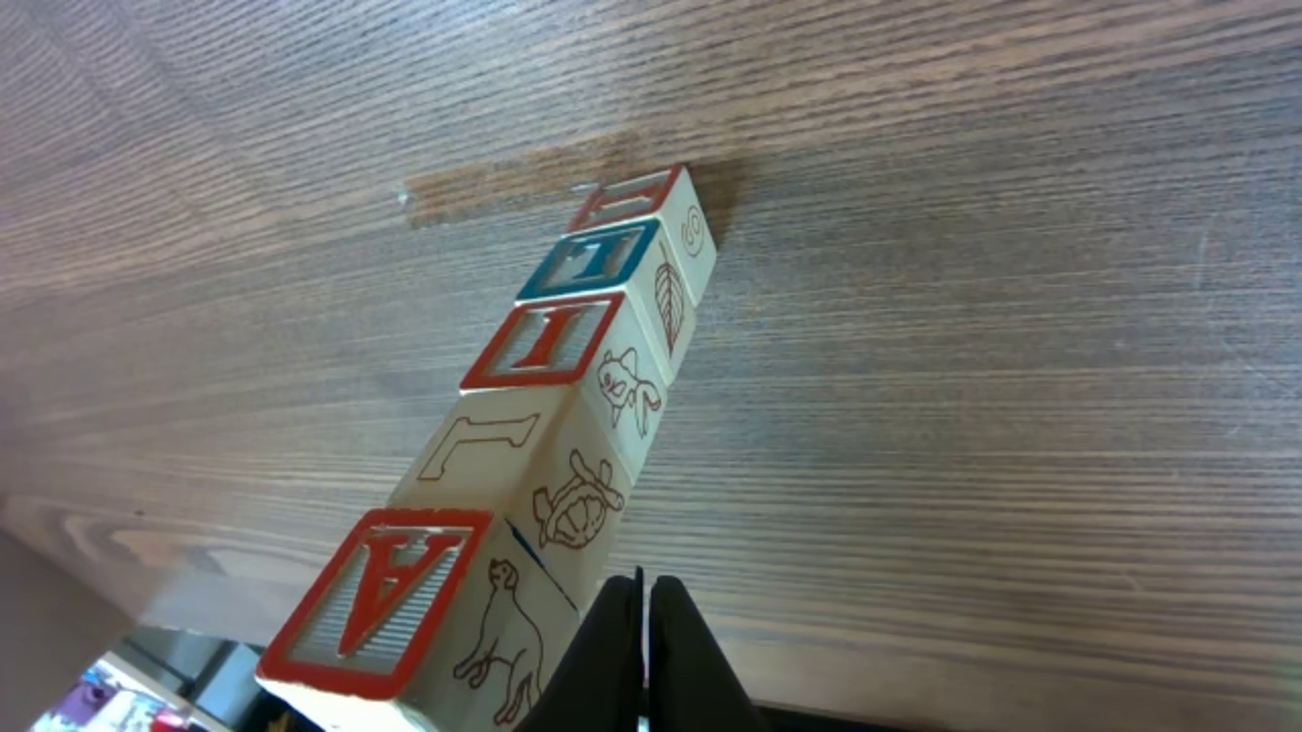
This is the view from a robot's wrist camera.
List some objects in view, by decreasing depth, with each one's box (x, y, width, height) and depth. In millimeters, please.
1. wooden alphabet block: [568, 165, 148, 142]; 170 mm
2. wooden alphabet block: [517, 218, 179, 166]; 149 mm
3. wooden alphabet block: [462, 293, 205, 187]; 128 mm
4. wooden alphabet block: [389, 386, 244, 224]; 108 mm
5. wooden alphabet block: [256, 508, 324, 224]; 85 mm

